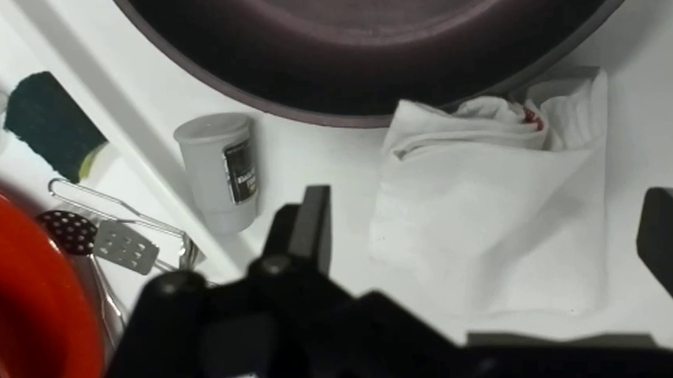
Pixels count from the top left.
(1) Swinging the camera right or left would put the dark green sponge closer to the centre of view. Which is it?
Solution: Left
(2) Is the claim 'the dark green sponge is not on the right side of the photo' correct?
Solution: Yes
